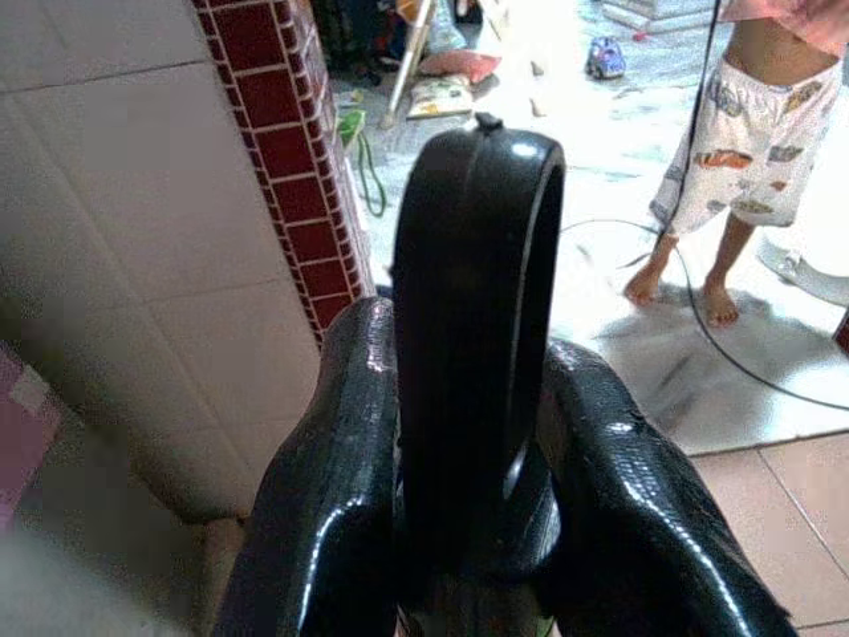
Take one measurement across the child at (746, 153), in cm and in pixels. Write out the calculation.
Physical size: about 21.6 cm
Edge pixels: (695, 135), (809, 176)
Size in the image = sqrt((809 - 695)^2 + (176 - 135)^2) = 121 px
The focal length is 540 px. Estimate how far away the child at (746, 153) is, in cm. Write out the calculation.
Depth = focal length * physical size / size in the image = 540 * 21.6 / 121 = 96.4 cm
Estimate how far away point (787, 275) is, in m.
1.220
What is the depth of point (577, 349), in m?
0.079
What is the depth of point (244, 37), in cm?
43.6
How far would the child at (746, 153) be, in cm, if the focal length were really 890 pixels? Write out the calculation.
Depth = focal length * physical size / size in the image = 890 * 21.6 / 121 = 158.9 cm
